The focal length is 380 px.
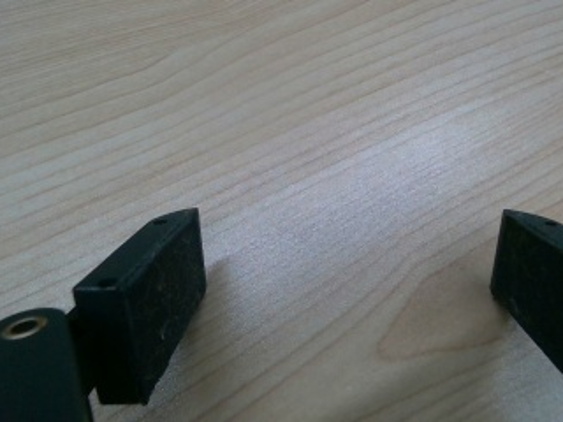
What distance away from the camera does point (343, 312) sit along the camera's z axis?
10.0 centimetres

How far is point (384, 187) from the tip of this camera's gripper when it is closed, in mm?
21

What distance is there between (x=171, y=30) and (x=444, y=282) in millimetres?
140

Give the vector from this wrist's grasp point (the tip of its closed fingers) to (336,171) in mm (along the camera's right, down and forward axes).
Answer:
(-1, -20, 9)

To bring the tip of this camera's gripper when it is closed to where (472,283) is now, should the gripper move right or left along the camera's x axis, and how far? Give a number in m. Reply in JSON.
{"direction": "right", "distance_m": 0.034}

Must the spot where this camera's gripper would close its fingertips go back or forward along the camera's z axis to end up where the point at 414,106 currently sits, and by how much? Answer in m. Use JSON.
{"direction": "forward", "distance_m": 0.020}

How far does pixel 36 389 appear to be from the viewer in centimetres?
5.0

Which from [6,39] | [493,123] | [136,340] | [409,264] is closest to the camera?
[136,340]

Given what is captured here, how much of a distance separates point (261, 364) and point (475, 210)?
76 millimetres

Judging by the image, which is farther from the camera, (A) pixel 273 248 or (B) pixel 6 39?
(B) pixel 6 39

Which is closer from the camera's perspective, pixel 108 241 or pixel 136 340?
pixel 136 340

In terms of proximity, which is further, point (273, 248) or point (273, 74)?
point (273, 74)

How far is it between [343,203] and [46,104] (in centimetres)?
11.2

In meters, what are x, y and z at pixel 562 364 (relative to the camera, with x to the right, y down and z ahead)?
(0.052, 0.029, 0.066)

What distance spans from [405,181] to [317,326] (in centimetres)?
5.2

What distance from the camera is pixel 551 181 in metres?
0.114

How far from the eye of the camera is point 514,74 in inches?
5.37

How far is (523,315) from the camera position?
77 mm

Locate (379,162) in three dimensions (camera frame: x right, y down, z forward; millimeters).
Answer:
(32, -16, 122)

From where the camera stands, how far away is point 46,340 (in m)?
0.059

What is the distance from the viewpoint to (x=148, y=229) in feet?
0.266

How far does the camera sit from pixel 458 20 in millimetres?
153

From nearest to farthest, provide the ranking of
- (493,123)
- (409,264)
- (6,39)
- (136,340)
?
(136,340) → (409,264) → (493,123) → (6,39)

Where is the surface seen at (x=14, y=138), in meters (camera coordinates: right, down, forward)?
(-0.090, -0.025, 0.136)

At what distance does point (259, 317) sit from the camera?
101 mm

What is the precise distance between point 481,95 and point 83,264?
0.141 meters
